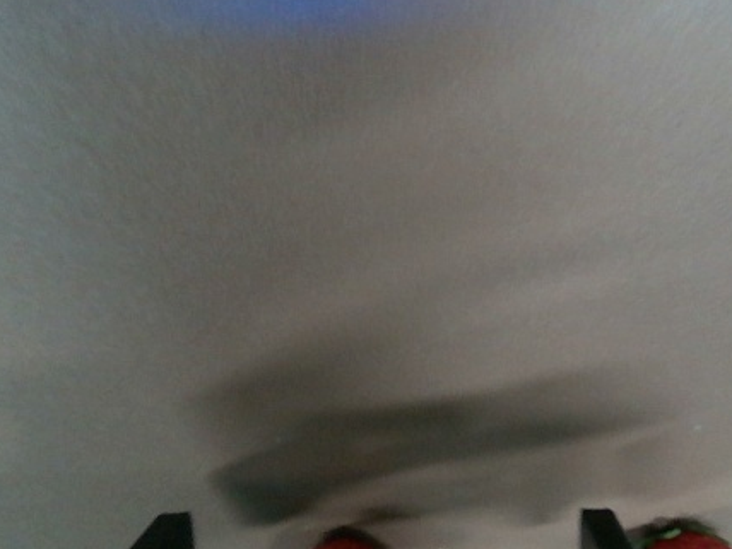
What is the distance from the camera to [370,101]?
11.3 cm

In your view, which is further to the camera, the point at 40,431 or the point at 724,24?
the point at 40,431

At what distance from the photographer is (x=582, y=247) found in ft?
0.407

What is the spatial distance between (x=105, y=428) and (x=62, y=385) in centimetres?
1.4

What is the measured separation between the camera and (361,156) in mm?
118

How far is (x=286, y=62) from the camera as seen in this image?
0.110 metres

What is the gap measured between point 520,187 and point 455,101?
0.065ft

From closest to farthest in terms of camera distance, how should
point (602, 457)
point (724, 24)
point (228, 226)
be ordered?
point (724, 24) < point (228, 226) < point (602, 457)

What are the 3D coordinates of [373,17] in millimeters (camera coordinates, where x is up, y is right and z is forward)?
(41, 1, 106)

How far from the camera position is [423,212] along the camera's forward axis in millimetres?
122

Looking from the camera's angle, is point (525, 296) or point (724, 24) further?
point (525, 296)

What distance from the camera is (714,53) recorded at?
0.343ft

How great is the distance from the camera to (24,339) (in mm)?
141

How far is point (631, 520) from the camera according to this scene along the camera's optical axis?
162mm

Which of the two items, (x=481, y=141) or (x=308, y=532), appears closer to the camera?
(x=481, y=141)

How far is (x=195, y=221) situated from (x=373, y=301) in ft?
0.121

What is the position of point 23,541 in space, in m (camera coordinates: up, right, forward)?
(-0.067, -0.085, 0.173)

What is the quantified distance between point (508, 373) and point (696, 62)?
2.79 inches

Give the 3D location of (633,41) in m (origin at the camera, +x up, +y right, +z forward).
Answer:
(0.038, 0.044, 0.105)

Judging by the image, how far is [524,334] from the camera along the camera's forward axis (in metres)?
0.135

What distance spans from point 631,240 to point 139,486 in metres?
0.125

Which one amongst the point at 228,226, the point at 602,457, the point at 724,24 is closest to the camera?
the point at 724,24

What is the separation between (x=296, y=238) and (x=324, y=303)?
0.60 inches
